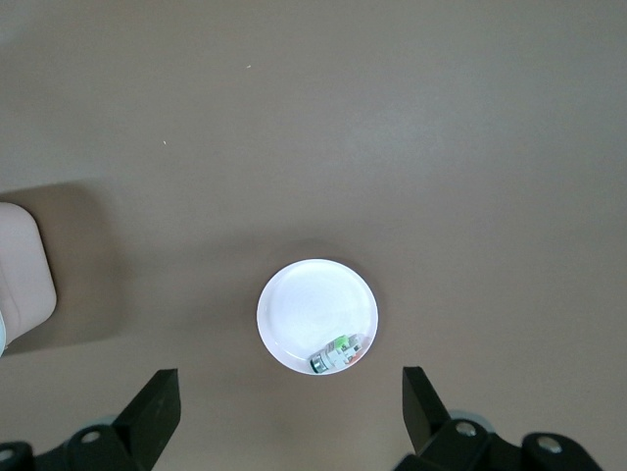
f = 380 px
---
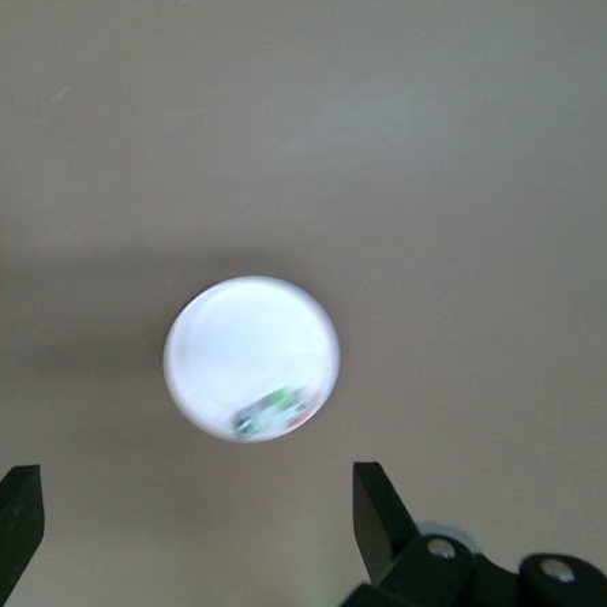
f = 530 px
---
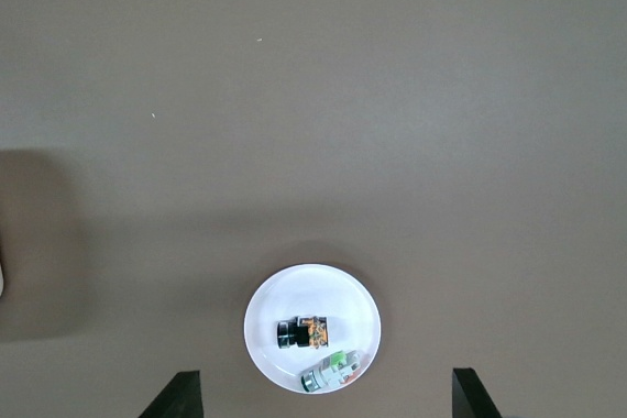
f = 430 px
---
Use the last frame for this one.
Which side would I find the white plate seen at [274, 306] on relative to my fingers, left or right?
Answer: left
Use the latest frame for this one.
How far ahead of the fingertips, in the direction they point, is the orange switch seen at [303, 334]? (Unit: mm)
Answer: 385mm
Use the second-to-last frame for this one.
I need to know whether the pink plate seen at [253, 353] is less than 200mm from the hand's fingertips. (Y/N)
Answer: N
